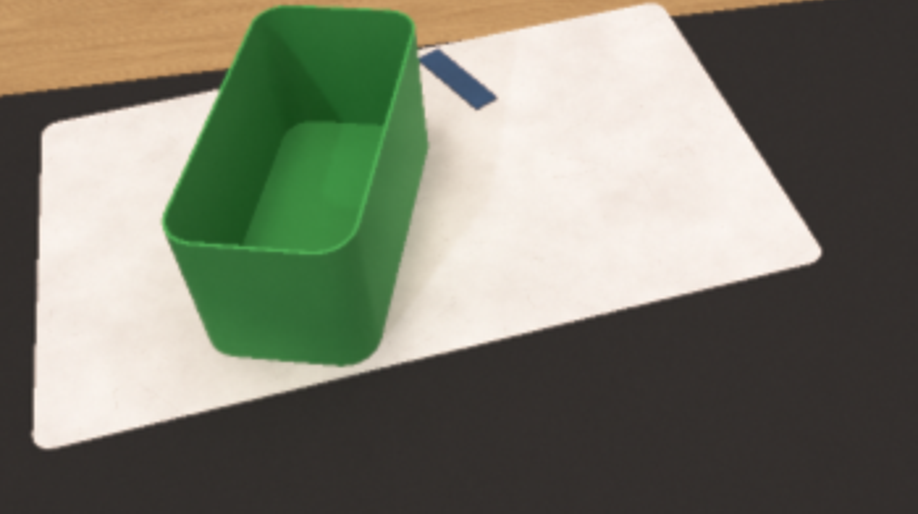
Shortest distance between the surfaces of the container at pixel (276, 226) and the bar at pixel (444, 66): 4.9 centimetres
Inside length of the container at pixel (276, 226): 22.7 centimetres
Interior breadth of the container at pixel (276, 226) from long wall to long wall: 11.5 centimetres
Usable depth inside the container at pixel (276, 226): 11.2 centimetres
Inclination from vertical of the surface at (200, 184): 0°
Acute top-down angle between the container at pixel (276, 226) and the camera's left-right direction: 81°
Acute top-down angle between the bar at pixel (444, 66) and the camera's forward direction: 33°
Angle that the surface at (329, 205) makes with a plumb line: 90°
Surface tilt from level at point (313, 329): 90°
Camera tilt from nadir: 40°
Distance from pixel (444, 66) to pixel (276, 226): 21.3 centimetres
